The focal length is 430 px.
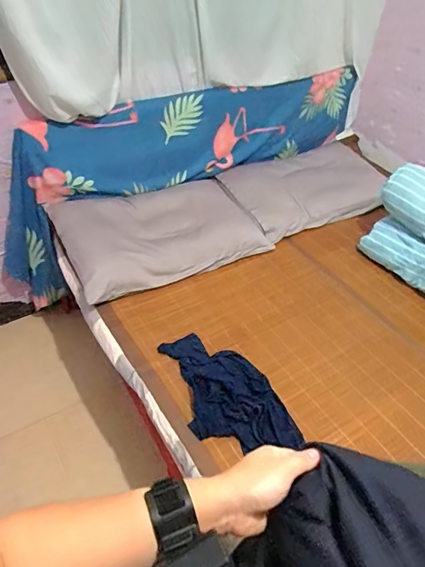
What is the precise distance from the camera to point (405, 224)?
4.673ft

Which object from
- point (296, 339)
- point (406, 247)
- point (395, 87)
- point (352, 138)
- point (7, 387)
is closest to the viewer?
point (296, 339)

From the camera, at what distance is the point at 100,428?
1523 millimetres

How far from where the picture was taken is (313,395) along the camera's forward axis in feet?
3.793

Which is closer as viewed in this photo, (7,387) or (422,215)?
(422,215)

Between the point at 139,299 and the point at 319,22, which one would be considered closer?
the point at 139,299

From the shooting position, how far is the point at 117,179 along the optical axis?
152.9 centimetres

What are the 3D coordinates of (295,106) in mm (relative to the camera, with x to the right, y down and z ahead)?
(349, -748, 1836)

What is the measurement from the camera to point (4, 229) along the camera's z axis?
5.117ft

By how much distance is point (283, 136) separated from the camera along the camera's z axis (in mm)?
1888

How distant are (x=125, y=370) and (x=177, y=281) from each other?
35.9 cm

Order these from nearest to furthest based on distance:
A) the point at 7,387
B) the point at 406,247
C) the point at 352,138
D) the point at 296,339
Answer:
the point at 296,339, the point at 406,247, the point at 7,387, the point at 352,138

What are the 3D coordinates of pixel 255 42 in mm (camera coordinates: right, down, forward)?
(161, -905, 1629)

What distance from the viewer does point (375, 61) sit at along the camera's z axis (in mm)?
1852

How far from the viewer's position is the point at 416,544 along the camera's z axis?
35.1cm

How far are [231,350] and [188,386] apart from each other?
175mm

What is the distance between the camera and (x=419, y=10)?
63.91 inches

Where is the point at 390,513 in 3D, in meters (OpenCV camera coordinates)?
(0.150, 0.195, 0.368)

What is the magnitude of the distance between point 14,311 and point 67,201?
0.603 m

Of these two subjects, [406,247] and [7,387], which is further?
[7,387]

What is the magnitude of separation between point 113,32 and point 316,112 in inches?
40.48

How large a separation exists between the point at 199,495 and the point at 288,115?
1755 mm

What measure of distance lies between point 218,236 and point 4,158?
73.7cm
